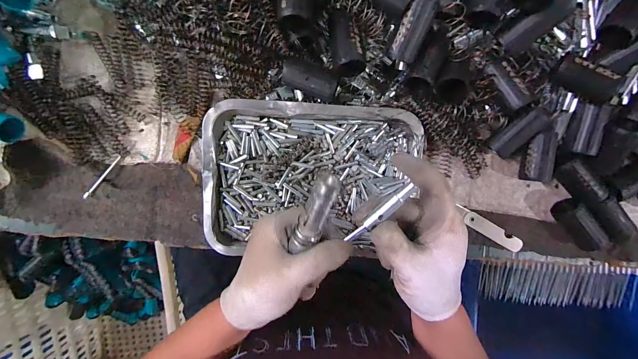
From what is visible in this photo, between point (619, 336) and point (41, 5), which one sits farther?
point (619, 336)

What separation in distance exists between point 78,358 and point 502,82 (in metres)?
1.276

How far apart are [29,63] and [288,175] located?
1.095 ft

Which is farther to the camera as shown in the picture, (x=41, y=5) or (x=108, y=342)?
(x=108, y=342)

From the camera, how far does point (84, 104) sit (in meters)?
0.359

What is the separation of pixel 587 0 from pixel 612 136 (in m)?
0.154

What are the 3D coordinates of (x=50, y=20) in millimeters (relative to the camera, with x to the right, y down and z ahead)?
(-323, -191, 348)

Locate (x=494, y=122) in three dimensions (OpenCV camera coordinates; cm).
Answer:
(21.2, -6.9, 35.1)

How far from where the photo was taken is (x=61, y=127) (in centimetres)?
34.7

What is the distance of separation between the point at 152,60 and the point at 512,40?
416 mm

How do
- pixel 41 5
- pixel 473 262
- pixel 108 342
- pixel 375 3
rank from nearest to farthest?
pixel 375 3 < pixel 41 5 < pixel 473 262 < pixel 108 342

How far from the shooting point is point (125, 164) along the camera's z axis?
36.9 centimetres

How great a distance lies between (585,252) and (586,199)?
8.1 centimetres

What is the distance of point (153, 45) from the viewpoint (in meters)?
0.349

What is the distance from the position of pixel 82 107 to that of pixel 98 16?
11.4 cm

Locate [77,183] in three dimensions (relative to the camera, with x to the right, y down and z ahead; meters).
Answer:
(-0.305, 0.005, 0.365)

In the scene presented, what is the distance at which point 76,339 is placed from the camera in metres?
0.894

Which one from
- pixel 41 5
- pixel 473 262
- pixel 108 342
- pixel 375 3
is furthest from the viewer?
pixel 108 342

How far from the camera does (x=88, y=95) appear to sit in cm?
35.6

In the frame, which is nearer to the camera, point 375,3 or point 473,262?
point 375,3

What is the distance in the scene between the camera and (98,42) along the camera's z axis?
0.360 m

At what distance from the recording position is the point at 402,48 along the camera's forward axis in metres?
0.301

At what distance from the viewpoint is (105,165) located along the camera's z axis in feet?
1.198
